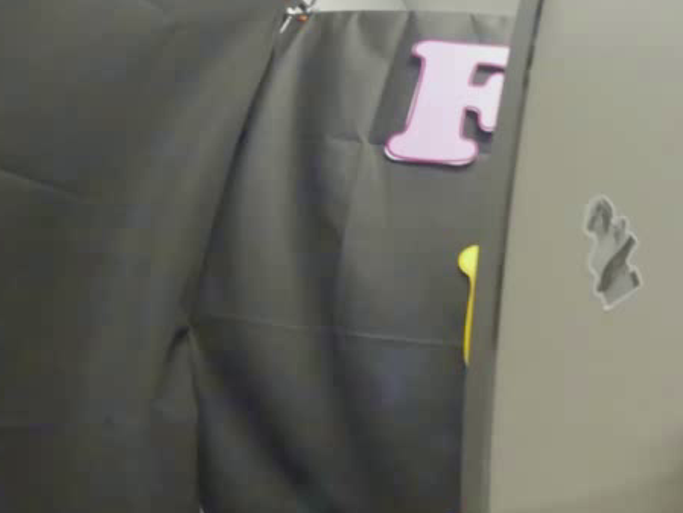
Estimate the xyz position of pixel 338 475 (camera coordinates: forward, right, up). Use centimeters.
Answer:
(82.7, -4.4, -44.1)

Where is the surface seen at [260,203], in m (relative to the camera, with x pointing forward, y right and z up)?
(0.973, -0.169, 0.116)

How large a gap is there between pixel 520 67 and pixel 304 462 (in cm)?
80.8

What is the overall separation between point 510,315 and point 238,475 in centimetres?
78.8

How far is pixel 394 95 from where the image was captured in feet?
3.224

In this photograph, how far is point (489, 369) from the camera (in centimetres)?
31.8

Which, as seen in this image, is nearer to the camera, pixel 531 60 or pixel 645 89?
pixel 645 89

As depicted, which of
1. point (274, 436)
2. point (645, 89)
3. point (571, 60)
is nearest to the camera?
point (645, 89)

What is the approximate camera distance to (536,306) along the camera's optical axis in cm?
28.0

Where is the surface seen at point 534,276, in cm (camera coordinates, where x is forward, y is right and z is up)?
(28.7, 12.0, -1.4)

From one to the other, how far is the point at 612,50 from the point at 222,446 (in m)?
0.940

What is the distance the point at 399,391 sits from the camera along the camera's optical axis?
0.813 m

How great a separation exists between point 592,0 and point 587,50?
5.9 centimetres

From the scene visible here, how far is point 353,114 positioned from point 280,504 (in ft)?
2.871

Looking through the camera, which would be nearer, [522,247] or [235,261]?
[522,247]

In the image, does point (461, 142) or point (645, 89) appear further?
point (461, 142)

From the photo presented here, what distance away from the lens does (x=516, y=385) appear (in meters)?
0.289

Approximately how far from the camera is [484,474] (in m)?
0.306

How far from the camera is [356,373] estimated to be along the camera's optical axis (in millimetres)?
842

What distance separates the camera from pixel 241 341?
0.910 m

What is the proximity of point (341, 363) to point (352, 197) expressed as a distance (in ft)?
1.122

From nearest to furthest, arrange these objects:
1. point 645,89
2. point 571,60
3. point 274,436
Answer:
point 645,89 → point 571,60 → point 274,436

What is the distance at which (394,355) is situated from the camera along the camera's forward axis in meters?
0.827
